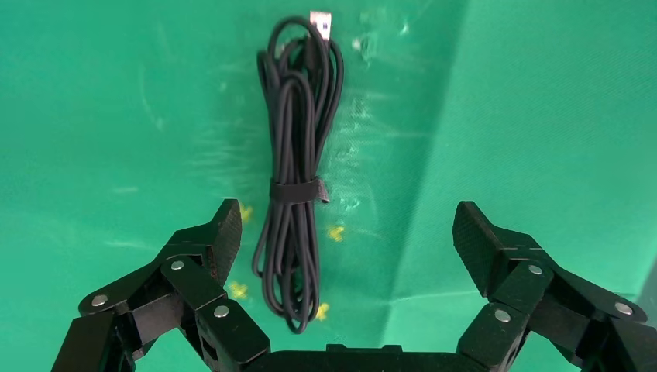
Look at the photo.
The point at 596,194 sits 189 mm from the camera.
Between the point at 576,312 and the point at 139,261, the one more in the foreground is the point at 576,312.
The camera is separated from the point at 400,86 by 184 mm.
Looking through the camera, the point at 201,116 is about 207 mm away.
The vector from the point at 201,116 to the point at 169,86 has a length of 26 mm.
The vector from the point at 576,312 to the point at 400,86 has a length of 131 mm.
